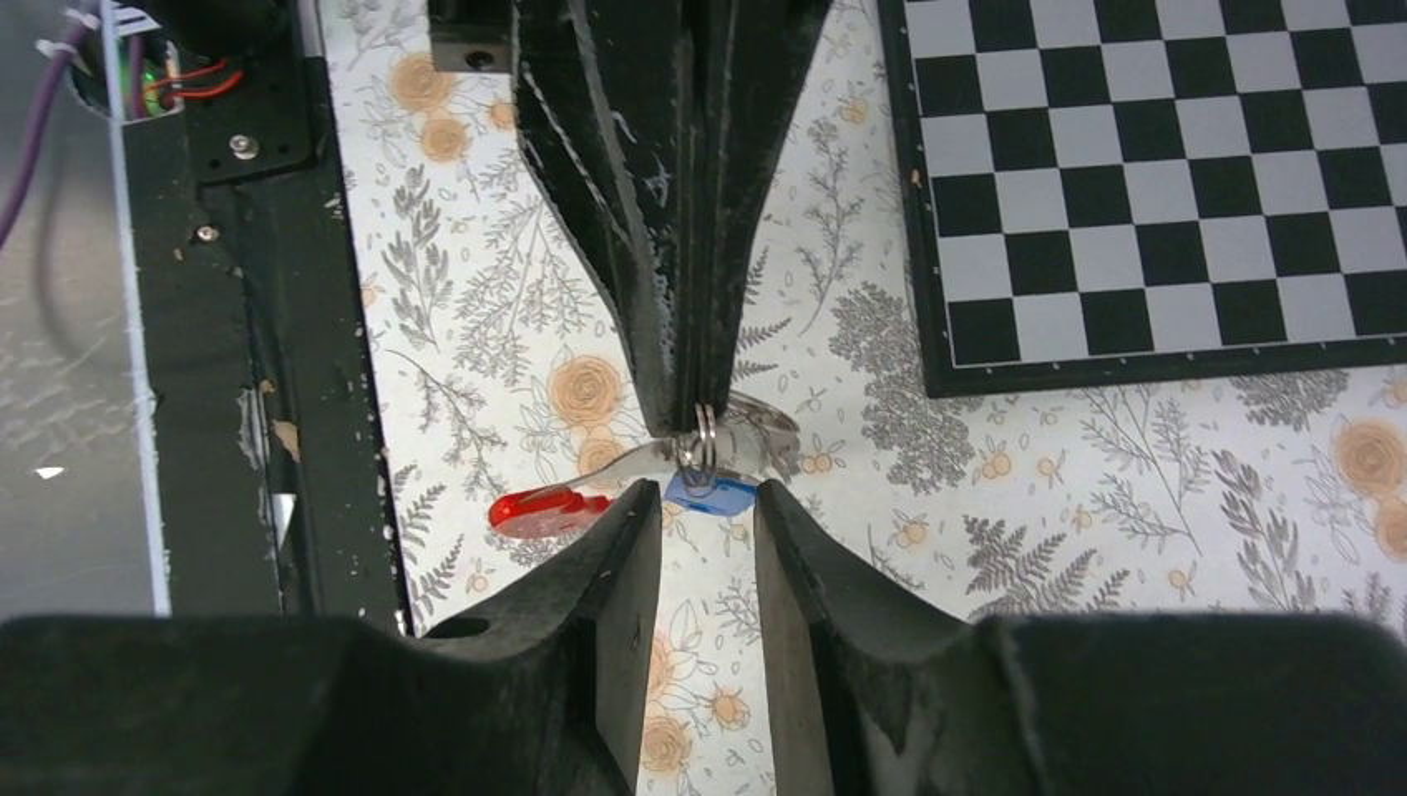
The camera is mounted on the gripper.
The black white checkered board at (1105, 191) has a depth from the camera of 0.388 m.
